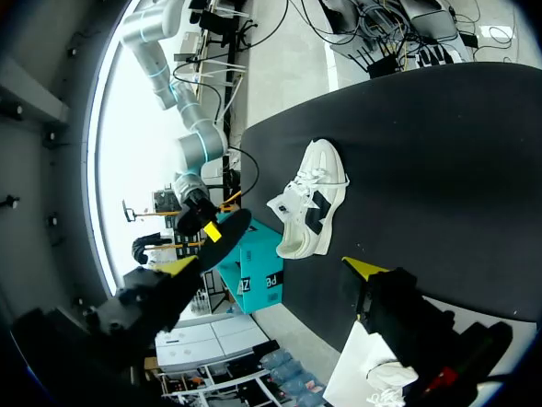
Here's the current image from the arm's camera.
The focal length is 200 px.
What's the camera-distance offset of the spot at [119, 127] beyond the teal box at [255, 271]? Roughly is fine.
1.7 metres
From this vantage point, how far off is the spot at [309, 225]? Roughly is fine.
0.4 metres
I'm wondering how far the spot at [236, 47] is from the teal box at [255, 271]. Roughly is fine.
3.7 metres
